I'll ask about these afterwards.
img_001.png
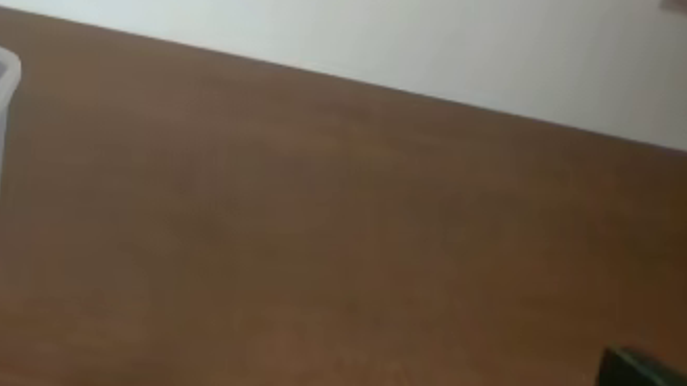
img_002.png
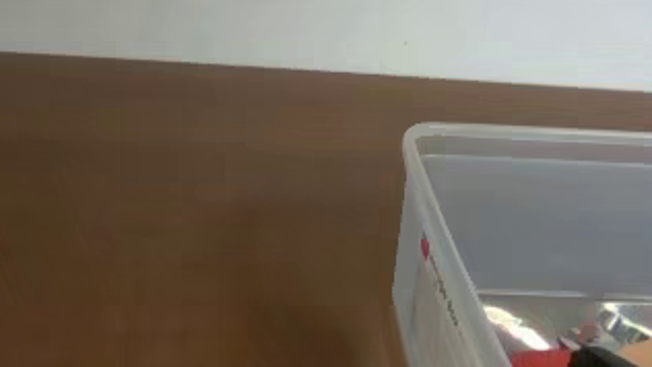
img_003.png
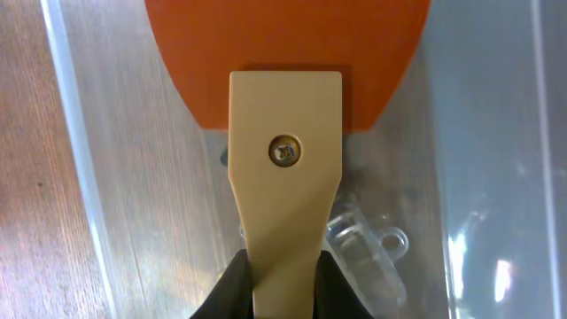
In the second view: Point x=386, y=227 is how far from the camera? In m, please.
0.44 metres
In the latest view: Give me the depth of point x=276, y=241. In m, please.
0.08 metres
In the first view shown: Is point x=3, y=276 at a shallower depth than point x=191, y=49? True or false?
True
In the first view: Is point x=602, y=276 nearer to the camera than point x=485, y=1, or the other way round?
Point x=602, y=276
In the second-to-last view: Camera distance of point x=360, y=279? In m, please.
0.39 metres
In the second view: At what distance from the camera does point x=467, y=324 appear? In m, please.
0.23 metres
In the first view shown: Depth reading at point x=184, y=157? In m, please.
0.45 metres
